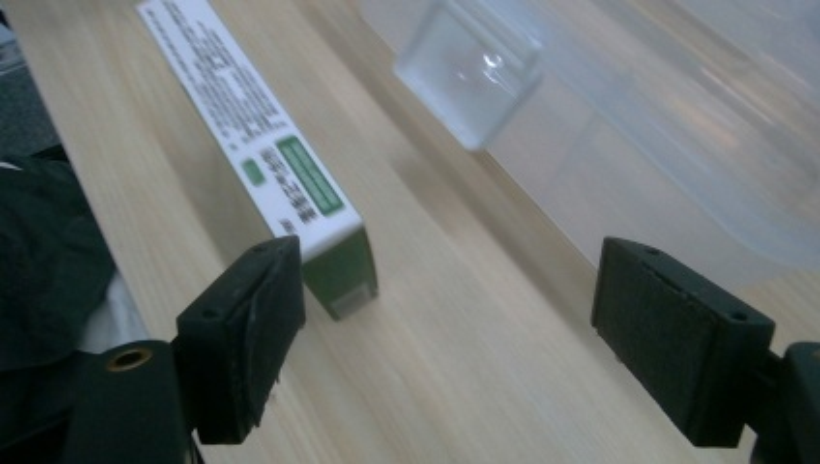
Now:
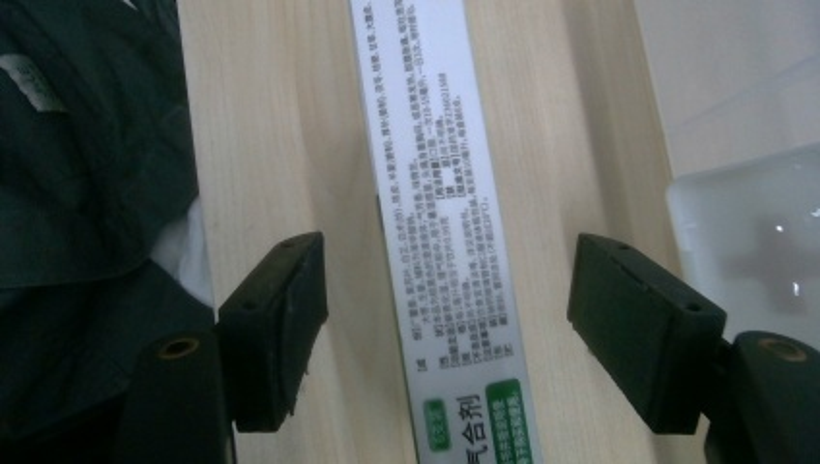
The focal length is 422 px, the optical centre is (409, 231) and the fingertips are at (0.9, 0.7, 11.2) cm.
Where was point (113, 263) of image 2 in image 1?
[44, 355]
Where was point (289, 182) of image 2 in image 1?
[171, 198]
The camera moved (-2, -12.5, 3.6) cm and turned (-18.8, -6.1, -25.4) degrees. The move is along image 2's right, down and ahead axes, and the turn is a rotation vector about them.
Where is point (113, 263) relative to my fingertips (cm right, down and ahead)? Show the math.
Same point in image 1: (44, 355)
Lens distortion: small
Corrected for the turn = (44, 355) rotated by (18.8, 6.1, 25.4) degrees = (122, 66)
Shift in y = 66 - 263 = -197 px
Pixels from centre = 66 - 231 = -165 px
Depth = (focal length · move down - pixels from centre · move ahead) / shift = (422 · (-12.5) - (-165) · 3.6) / (-197) = (-5275 - (-594)) / (-197) = -4681 / (-197) = 23.8 cm
Right of the camera ≈ -16.9 cm
Down from the camera ≈ 1.8 cm
Offset = (right, down, depth) - fingertips = (-16.9, 1.8, 23.8) - (0.9, 0.7, 11.2) = (-17.8, 1.1, 12.6) cm
Would the fingertips close on that exact spot? no
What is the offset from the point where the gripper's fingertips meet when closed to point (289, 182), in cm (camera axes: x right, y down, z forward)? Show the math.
Same point in image 1: (171, 198)
Lens distortion: small
Corrected for the turn = (171, 198) rotated by (18.8, 6.1, 25.4) degrees = (272, -41)
Shift in y = -41 - 182 = -223 px
Pixels from centre = -41 - 231 = -272 px
Depth = (focal length · move down - pixels from centre · move ahead) / shift = (422 · (-12.5) - (-272) · 3.6) / (-223) = (-5275 - (-979.2)) / (-223) = -4295.8 / (-223) = 19.3 cm
Right of the camera = (x - centre x) · depth / focal length = (289 - 409) · 19.3 / 422 = -5.5 cm
Down from the camera = (y - centre y) · depth / focal length = (182 - 231) · 19.3 / 422 = -2.2 cm
Offset = (right, down, depth) - fingertips = (-5.5, -2.2, 19.3) - (0.9, 0.7, 11.2) = (-6.4, -2.9, 8.1) cm
Would the fingertips close on that exact spot? no
